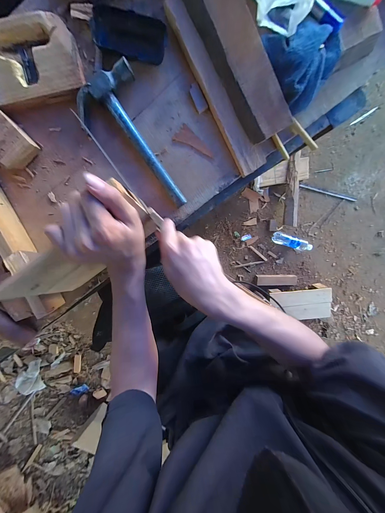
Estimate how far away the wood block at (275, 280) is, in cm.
107.7
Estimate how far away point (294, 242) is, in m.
1.016
